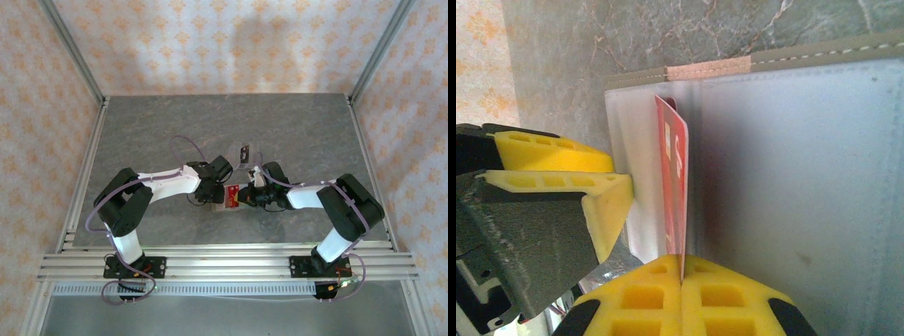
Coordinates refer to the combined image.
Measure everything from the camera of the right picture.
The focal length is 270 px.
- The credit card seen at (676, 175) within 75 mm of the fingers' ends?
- Yes.
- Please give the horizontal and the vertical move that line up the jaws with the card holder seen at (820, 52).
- Right 33 mm, up 68 mm.
